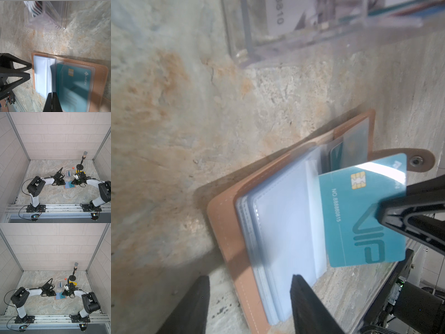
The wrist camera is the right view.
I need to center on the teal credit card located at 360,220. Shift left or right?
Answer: Right for the teal credit card located at 360,220.
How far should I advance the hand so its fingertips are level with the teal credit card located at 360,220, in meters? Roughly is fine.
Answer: The teal credit card located at 360,220 is 0.05 m ahead.
